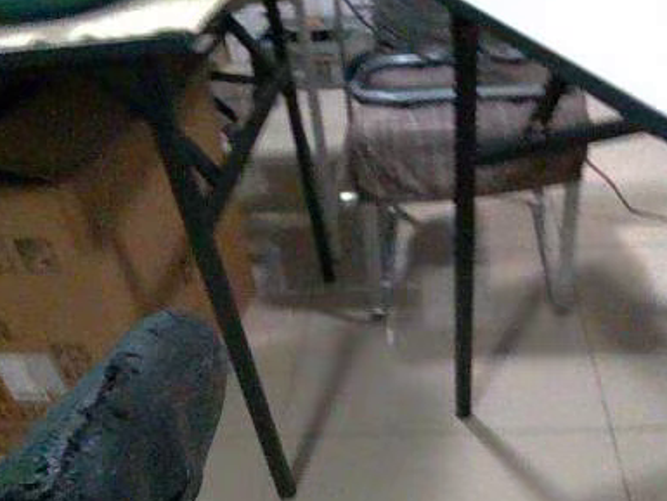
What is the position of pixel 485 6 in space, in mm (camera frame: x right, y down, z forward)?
(131, -209, 607)

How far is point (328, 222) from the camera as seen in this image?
1.419m

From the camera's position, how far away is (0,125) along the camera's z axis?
3.109 ft

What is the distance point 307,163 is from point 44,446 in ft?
4.128

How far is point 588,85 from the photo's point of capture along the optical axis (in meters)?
0.449

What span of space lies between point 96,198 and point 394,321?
0.586m

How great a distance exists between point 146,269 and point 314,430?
1.145 ft

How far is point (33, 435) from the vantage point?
69 mm

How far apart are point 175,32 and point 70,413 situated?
1.962ft

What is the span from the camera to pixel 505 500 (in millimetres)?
914

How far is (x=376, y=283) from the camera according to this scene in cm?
126.1

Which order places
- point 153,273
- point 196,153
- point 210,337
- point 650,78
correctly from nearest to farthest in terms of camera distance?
point 210,337
point 650,78
point 196,153
point 153,273

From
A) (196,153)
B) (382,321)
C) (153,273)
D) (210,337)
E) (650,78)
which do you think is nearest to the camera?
(210,337)

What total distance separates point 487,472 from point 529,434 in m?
0.092

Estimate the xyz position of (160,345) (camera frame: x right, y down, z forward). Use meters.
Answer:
(-0.020, 0.011, 0.085)

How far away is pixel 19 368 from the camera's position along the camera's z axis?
3.424ft

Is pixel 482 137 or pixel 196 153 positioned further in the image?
pixel 482 137

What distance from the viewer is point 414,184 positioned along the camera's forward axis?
110.8cm

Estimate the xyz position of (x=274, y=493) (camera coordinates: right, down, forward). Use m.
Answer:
(-0.084, 0.347, 0.996)

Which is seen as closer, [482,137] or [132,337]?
[132,337]

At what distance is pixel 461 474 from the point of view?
0.962 meters

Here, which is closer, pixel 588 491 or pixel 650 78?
pixel 650 78

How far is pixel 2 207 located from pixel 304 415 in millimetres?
521
